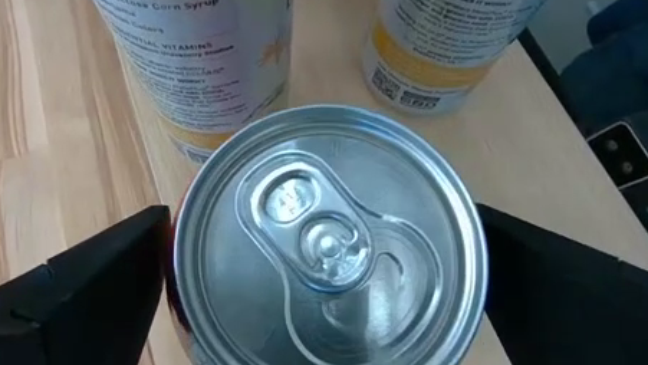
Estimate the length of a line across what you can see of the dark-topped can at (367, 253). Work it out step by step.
Actual size ≈ 5.7 cm
Endpoints: (174, 253), (486, 253)
Size in pixels = 486 - 174 = 312 px
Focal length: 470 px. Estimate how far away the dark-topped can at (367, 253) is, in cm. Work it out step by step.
Depth = focal length · actual size / size in pixels = 470 · 5.7 / 312 = 8.6 cm
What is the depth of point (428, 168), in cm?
9.1
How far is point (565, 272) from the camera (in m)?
0.07
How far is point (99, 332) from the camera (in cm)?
7.3
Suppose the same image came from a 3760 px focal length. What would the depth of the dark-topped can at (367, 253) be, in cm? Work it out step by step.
Depth = focal length · actual size / size in pixels = 3760 · 5.7 / 312 = 68.7 cm
